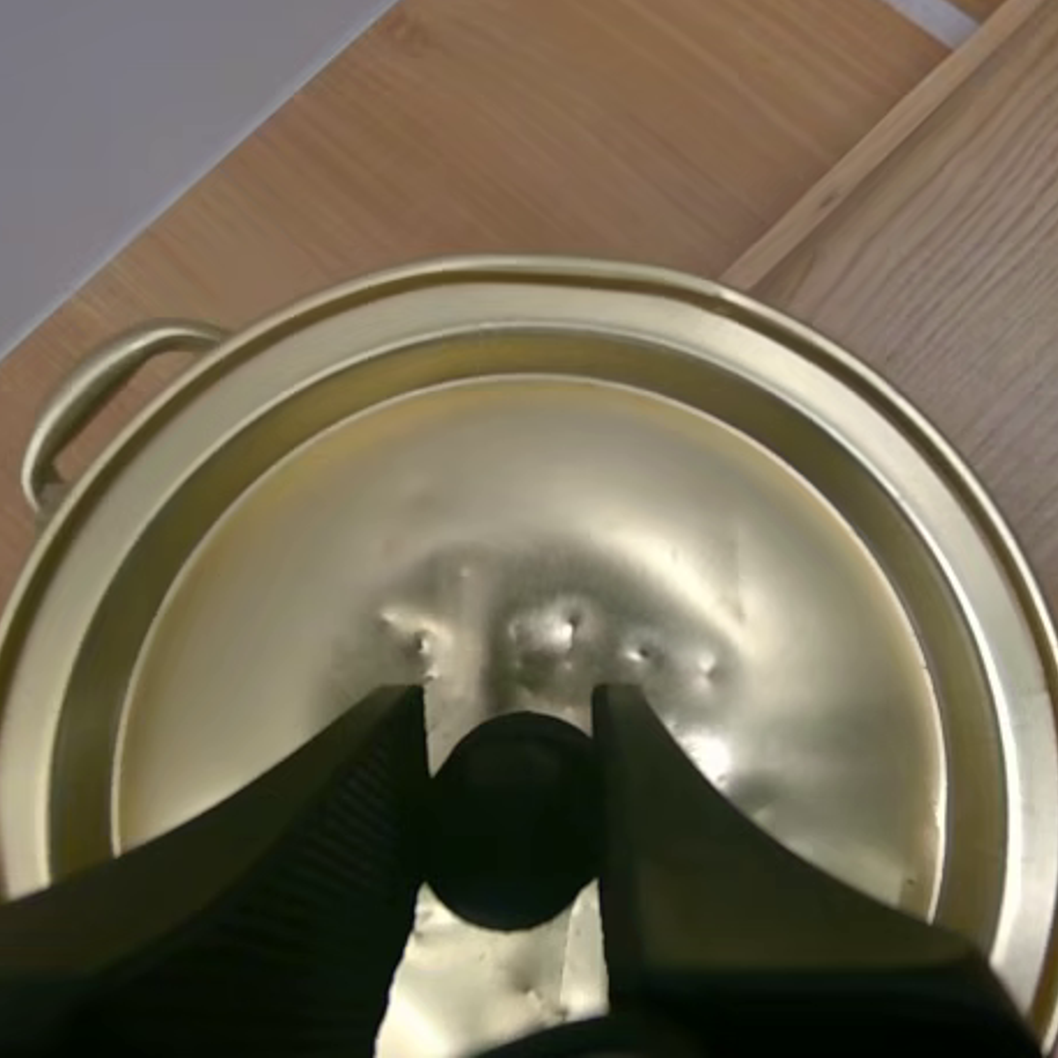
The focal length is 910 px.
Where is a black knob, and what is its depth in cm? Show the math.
Location: (517, 825)
Opposite edges: (511, 714), (511, 931)
Span in pixels = 931 - 714 = 217 px
Actual span ≈ 2.8 cm
Distance = focal length × actual span / span in pixels = 910 × 2.8 / 217 = 11.7 cm
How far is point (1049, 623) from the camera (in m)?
0.134
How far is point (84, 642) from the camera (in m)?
0.139
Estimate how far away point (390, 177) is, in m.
0.277
